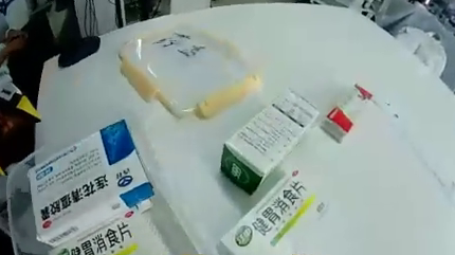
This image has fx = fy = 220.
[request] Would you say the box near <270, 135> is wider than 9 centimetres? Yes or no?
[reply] no
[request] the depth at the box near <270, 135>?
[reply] approx. 22.4 centimetres
